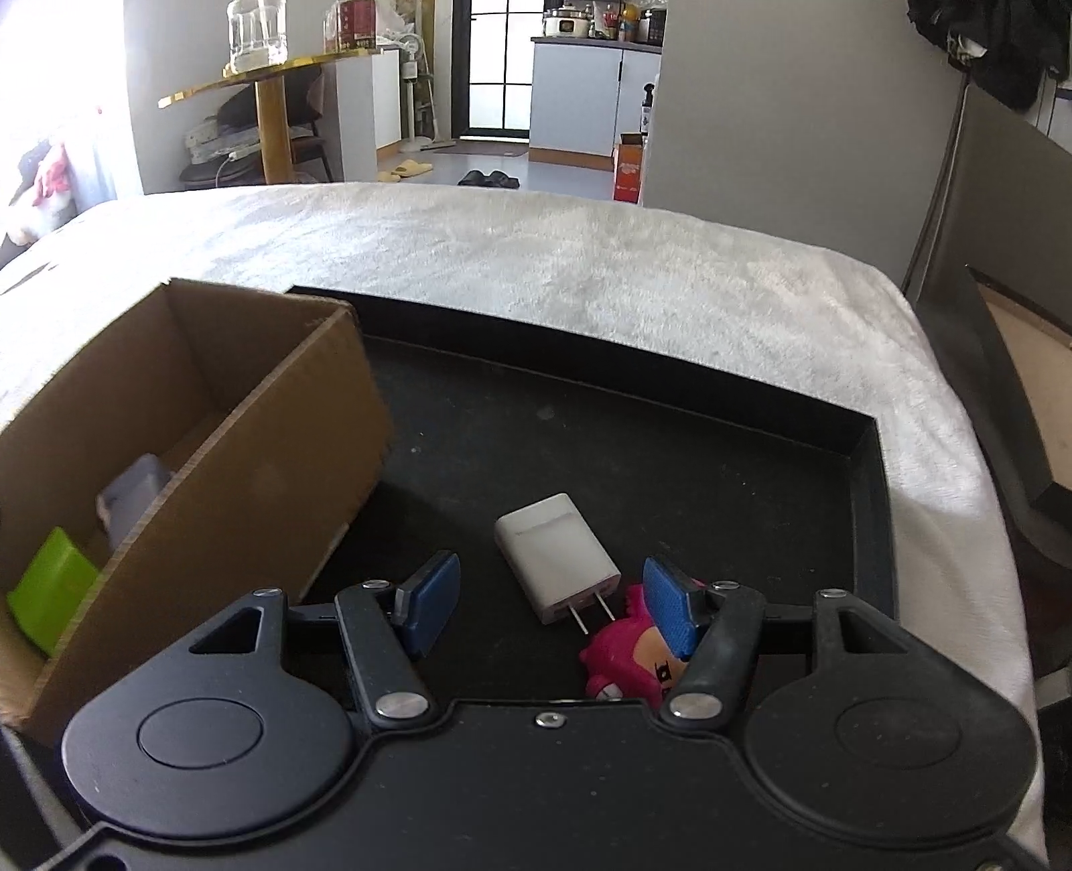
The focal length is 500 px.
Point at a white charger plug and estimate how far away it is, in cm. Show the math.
Position in the image: (557, 557)
Opposite edges: (522, 587), (600, 544)
Size in the image = √((600 - 522)² + (587 - 544)²) = 89 px
Actual size ≈ 3.5 cm
Depth = focal length × actual size / size in the image = 500 × 3.5 / 89 = 19.7 cm
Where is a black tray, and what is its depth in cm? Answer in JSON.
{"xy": [671, 429], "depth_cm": 26.2}
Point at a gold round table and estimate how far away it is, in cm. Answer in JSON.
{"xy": [269, 88], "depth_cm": 74.3}
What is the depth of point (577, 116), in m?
2.157
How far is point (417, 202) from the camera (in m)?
0.572
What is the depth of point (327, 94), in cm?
122.9
